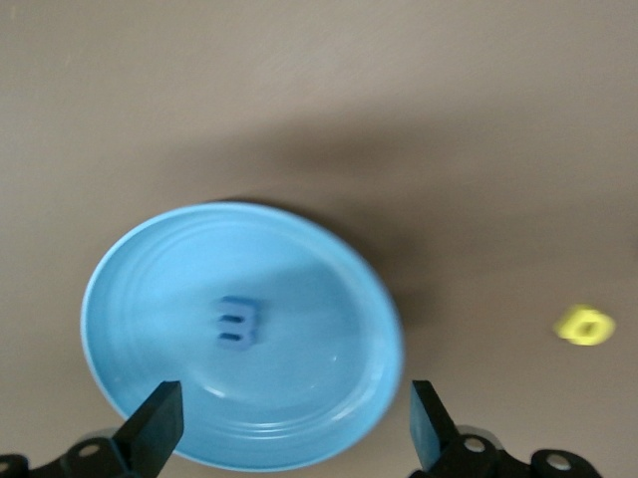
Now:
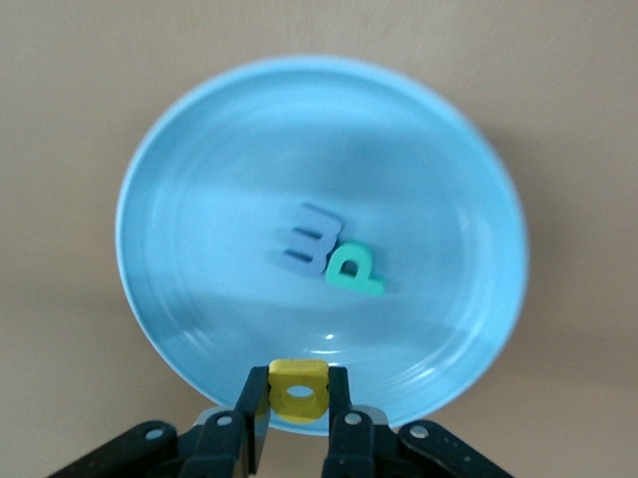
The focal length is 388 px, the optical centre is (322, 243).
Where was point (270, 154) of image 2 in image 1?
[180, 273]
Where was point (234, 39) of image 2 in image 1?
[125, 203]
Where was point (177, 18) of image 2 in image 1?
[81, 202]
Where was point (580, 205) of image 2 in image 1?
[424, 232]
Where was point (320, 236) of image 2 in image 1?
[240, 318]
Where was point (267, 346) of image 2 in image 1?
[238, 409]
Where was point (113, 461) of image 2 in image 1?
on the gripper
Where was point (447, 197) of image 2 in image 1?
[316, 263]
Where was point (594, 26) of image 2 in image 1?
[368, 113]
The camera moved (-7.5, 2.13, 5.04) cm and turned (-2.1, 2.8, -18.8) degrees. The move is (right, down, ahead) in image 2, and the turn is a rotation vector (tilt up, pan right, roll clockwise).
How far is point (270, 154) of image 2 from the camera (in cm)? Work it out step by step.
In image 1: (180, 273)
Lens distortion: small
Without the rotation = (180, 273) rotated by (2.1, -2.8, 18.8) degrees = (159, 208)
Shift in x = 159 - 270 = -111 px
Pixels from centre = 159 - 322 = -163 px
Depth = (focal length · move right - pixels from centre · move ahead) / shift = (388 · (-7.5) - (-163) · 5.04) / (-111) = (-2910 - (-821.52)) / (-111) = -2088.48 / (-111) = 18.8 cm
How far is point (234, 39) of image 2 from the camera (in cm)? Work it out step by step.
In image 1: (125, 203)
Lens distortion: small
Without the rotation = (125, 203) rotated by (2.1, -2.8, 18.8) degrees = (126, 121)
Shift in x = 126 - 234 = -108 px
Pixels from centre = 126 - 322 = -196 px
Depth = (focal length · move right - pixels from centre · move ahead) / shift = (388 · (-7.5) - (-196) · 5.04) / (-108) = (-2910 - (-987.84)) / (-108) = -1922.16 / (-108) = 17.8 cm
